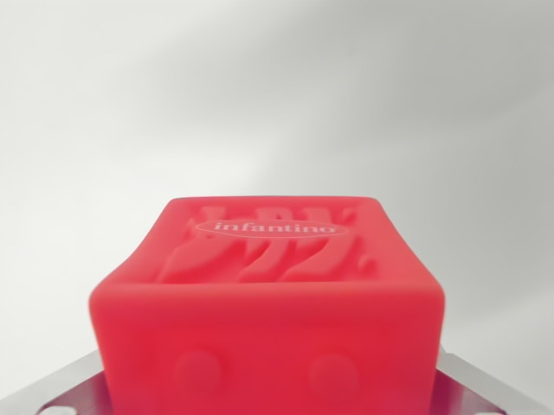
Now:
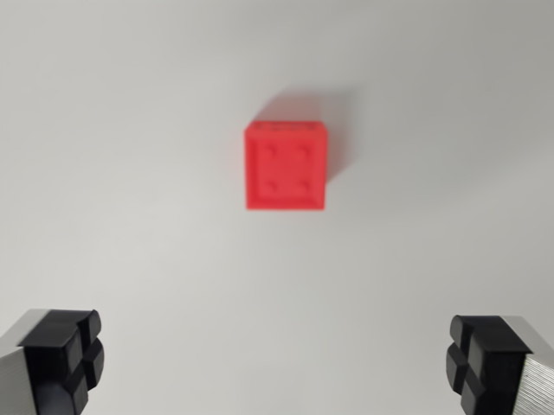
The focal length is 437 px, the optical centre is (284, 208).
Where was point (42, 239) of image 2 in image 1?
out of view
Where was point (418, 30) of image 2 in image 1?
out of view
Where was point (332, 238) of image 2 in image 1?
[368, 116]
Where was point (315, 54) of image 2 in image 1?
out of view
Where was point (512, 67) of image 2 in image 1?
out of view
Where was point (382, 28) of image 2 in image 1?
out of view
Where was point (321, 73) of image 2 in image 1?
out of view
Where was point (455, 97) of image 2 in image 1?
out of view
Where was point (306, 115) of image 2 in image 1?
out of view
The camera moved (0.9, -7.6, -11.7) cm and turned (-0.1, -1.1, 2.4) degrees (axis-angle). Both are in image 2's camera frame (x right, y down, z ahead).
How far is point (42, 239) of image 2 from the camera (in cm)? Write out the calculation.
Match in image 1: out of view, so can't triangulate
Estimated depth ≈ 35.7 cm
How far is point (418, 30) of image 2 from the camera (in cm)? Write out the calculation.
Match in image 1: out of view, so can't triangulate
Estimated depth ≈ 30.7 cm
